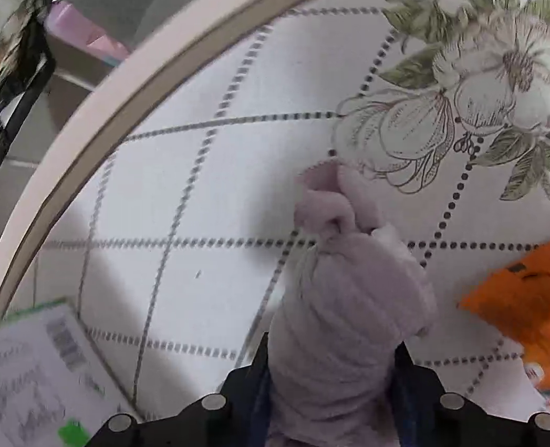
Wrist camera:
What's the distance from my viewpoint to point (329, 246)? I need it in centimetres.
9.0 cm
How far is point (533, 118) from where the picture was taken? I need it in centimetres.
10.0 cm
Estimate the distance between the camera and point (295, 439). I need it in centimetres.
8.7 cm
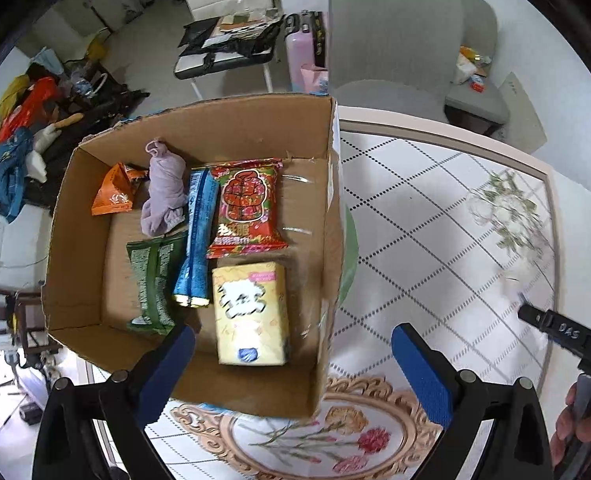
What's the distance from my viewpoint to point (255, 300)? I need it in centimetres.
20.0 cm
How far is point (491, 320) from where the picture was taken? I need it in centimetres.
22.4 cm
Estimate the distance between the camera and point (494, 274). I need it in centimetres.
23.4 cm
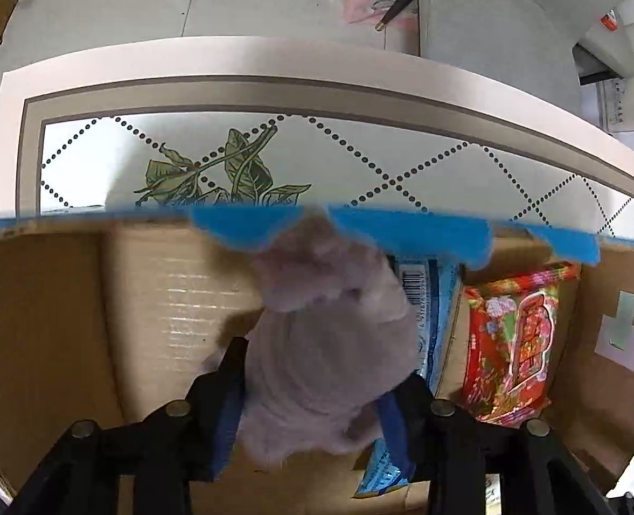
What's the distance from my viewpoint to point (173, 142)? I need it in centimetres.
14.9 cm
How far is point (395, 170) from where the picture was taken? I need it in centimetres.
16.7 cm
Estimate the distance between the camera and point (446, 443). I need it in centimetres.
6.2 cm
